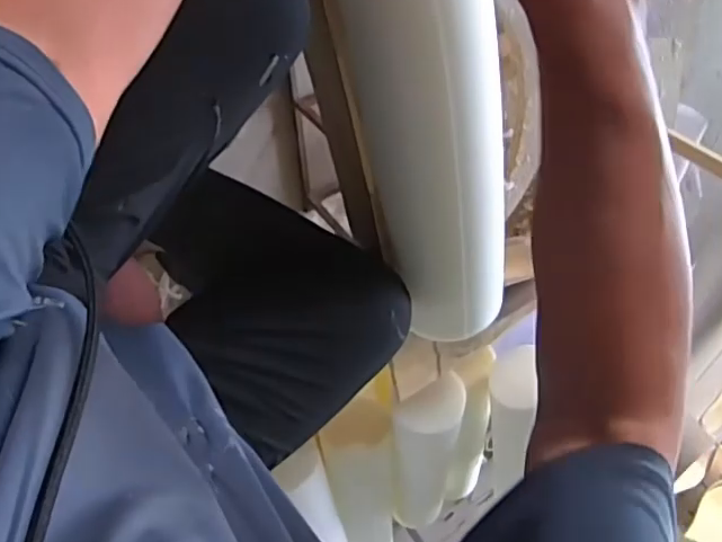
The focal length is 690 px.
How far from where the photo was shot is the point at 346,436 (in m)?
1.236

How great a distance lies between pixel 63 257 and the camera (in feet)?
1.203

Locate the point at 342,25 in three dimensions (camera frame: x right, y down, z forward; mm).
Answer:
(-10, -185, 503)

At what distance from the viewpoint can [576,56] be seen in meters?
0.282

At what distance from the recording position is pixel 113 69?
0.279 m

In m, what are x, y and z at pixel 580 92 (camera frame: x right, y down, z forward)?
(0.100, -0.075, 0.289)

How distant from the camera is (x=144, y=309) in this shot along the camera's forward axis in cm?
60.9

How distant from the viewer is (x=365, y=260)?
68.5 centimetres

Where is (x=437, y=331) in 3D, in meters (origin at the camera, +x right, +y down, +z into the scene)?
(0.087, 0.069, 0.776)

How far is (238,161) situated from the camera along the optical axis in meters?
1.033

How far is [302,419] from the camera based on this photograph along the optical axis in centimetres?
62.9

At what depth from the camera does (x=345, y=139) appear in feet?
2.016
